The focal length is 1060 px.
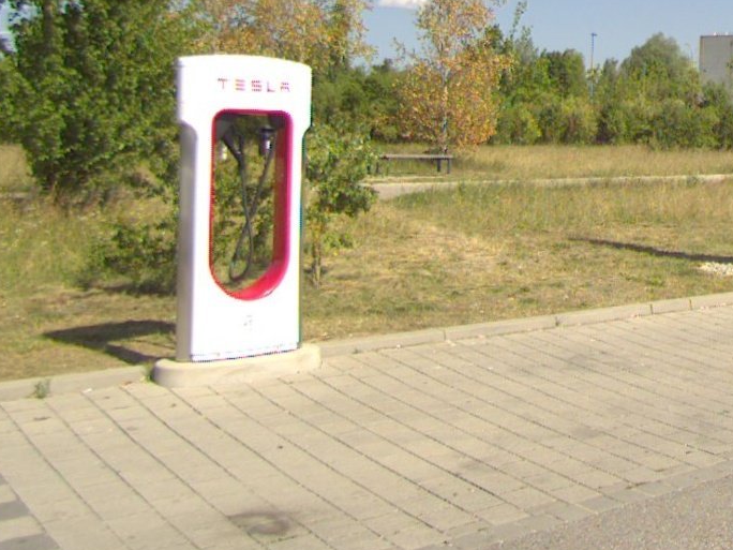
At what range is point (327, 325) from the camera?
25.6ft

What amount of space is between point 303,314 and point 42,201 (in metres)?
5.11

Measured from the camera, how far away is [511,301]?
8.75 m

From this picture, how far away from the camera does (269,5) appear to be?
932 inches

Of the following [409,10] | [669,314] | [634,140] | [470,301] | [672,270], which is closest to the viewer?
[669,314]

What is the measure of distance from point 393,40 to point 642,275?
1852cm

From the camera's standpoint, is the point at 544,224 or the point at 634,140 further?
the point at 634,140

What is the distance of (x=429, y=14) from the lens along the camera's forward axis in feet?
86.9

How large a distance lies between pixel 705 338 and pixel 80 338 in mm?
4304

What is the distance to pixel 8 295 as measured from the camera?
8.79m

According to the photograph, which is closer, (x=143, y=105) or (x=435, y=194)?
(x=143, y=105)

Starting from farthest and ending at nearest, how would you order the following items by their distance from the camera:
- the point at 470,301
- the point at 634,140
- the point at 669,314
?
the point at 634,140, the point at 470,301, the point at 669,314

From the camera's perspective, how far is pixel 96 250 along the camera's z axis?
8631mm

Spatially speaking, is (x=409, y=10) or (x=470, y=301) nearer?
(x=470, y=301)

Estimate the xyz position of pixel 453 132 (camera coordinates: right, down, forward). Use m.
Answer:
(2.23, -3.52, 27.52)

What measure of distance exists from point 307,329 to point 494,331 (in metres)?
1.31

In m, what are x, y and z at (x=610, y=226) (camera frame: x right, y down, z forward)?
(3.22, -0.58, 13.85)

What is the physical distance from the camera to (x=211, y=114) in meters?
6.36

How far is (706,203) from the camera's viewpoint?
52.4 ft

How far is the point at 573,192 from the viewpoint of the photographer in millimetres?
17837

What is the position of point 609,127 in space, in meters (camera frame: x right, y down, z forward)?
(9.48, -5.52, 40.87)

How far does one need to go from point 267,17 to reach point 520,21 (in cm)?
1534

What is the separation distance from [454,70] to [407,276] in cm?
1772
